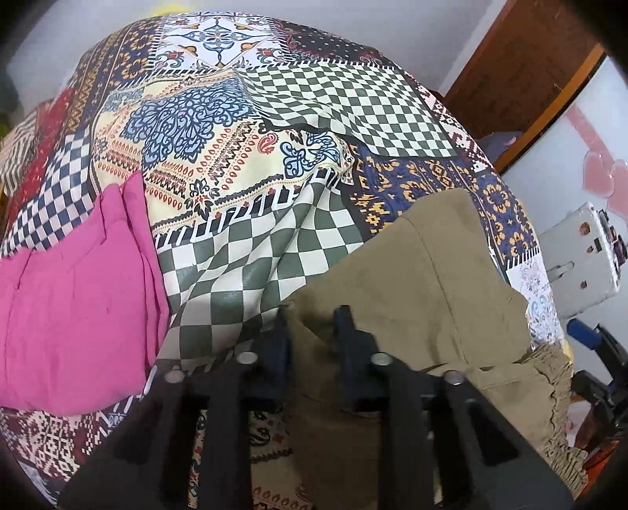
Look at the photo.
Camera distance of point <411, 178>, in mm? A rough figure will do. 217
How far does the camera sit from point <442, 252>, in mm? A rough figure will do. 138
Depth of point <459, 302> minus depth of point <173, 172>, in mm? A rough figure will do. -21
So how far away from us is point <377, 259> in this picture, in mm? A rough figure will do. 133
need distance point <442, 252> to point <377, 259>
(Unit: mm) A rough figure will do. 45
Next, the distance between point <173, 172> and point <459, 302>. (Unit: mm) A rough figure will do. 213
